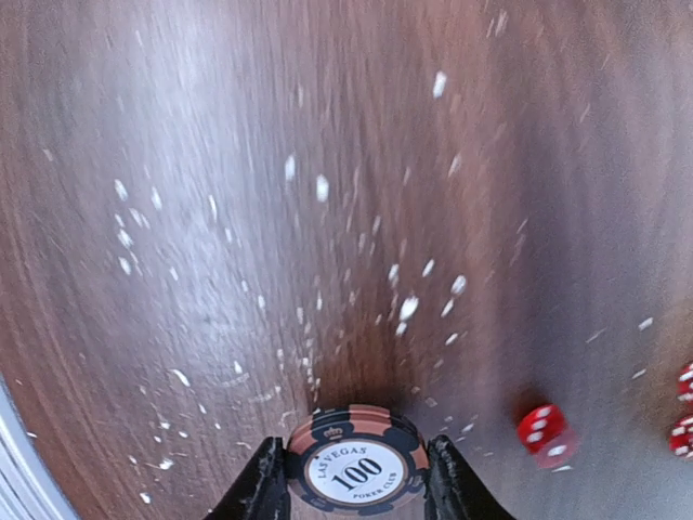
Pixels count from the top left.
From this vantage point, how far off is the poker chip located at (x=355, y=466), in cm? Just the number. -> 8.5
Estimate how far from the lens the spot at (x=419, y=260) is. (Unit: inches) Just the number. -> 3.9
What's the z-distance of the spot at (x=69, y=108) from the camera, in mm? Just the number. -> 88
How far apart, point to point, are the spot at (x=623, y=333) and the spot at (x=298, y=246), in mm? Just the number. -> 114
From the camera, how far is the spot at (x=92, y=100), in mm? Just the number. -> 88
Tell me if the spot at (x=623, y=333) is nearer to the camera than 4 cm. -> no
